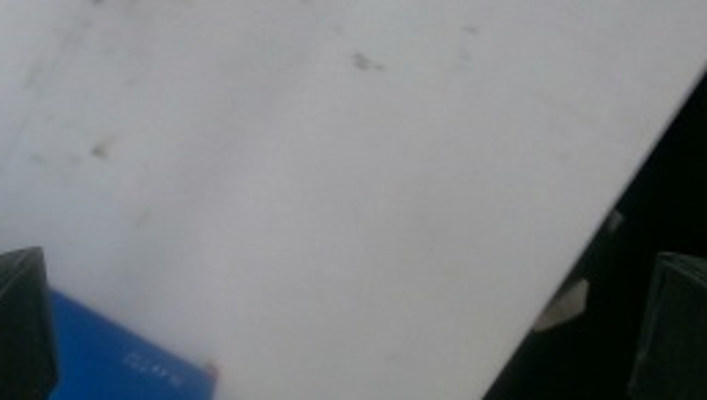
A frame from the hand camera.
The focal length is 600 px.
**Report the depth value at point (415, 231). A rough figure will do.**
About 33 cm

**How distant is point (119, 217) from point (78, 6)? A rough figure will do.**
About 11 cm

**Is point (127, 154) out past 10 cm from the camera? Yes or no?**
Yes

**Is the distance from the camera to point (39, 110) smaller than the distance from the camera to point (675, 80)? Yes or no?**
Yes

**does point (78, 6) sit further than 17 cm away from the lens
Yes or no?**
Yes

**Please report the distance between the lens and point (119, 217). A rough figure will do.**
About 31 cm

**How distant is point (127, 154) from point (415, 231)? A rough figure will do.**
About 16 cm

